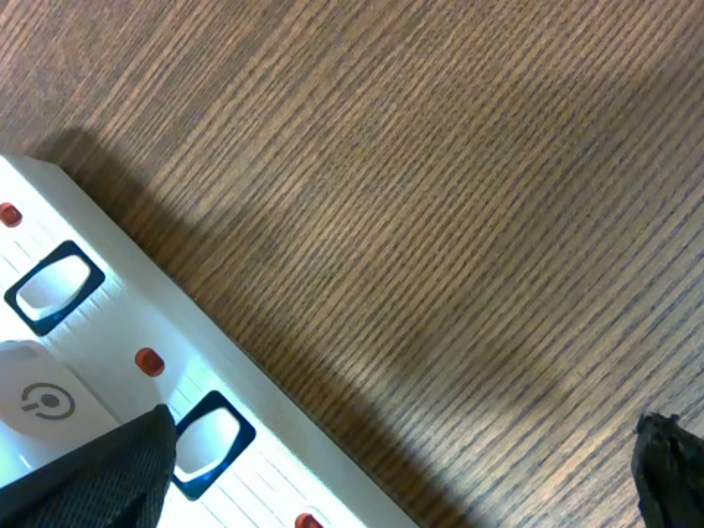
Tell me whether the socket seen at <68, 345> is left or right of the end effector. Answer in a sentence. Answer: Compared with the jaws, the socket seen at <68, 345> is off to the left.
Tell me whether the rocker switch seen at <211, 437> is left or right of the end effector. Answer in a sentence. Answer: Compared with the jaws, the rocker switch seen at <211, 437> is off to the left.
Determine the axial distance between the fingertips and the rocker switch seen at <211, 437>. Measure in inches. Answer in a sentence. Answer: The approach depth from the fingertips to the rocker switch seen at <211, 437> is about 0.4 in.
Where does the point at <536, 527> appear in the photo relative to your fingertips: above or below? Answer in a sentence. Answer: The point at <536, 527> appears below the fingertips in the photo.
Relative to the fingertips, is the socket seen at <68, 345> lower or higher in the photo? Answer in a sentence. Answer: The socket seen at <68, 345> is higher in the photo.
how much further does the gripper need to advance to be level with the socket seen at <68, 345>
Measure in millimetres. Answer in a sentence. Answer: Depth-wise, along the approach, the socket seen at <68, 345> lies in front of the fingers by 21 mm.
